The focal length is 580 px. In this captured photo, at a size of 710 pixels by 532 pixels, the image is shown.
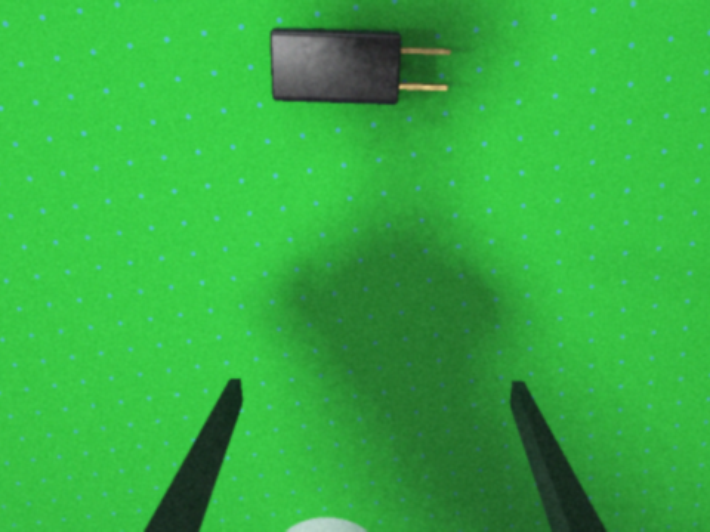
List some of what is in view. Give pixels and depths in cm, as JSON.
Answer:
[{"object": "plug", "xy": [340, 65], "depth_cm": 20.8}]

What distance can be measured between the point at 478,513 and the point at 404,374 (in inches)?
4.06

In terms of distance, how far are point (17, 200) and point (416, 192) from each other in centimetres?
17.1

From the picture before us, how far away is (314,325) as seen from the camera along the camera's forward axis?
0.895 feet

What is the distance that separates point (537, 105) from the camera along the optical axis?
22.9 cm

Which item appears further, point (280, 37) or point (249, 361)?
point (249, 361)

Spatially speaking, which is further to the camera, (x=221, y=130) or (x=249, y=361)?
(x=249, y=361)

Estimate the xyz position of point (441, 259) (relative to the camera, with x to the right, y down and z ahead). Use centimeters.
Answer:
(3.9, -0.3, 25.7)

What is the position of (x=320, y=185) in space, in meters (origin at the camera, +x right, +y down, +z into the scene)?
(-0.015, -0.034, 0.244)

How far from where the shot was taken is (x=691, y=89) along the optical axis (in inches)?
8.85

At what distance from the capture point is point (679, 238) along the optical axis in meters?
0.251

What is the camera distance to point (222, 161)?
241 mm

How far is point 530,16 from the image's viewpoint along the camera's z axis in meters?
0.215

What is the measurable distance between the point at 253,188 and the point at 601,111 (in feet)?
0.478

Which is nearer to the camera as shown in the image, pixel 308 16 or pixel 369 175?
pixel 308 16

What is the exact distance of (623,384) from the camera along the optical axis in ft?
0.930

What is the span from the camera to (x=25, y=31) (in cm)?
22.2

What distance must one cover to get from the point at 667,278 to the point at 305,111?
0.178 metres
